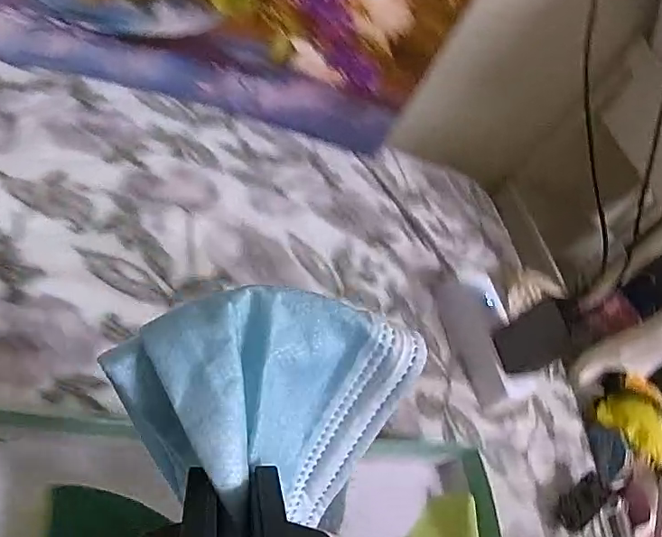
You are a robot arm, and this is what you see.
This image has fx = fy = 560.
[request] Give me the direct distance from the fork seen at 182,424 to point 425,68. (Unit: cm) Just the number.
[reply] fork not found
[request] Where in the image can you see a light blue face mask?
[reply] 273,379
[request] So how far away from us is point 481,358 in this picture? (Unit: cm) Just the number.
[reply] 42.5
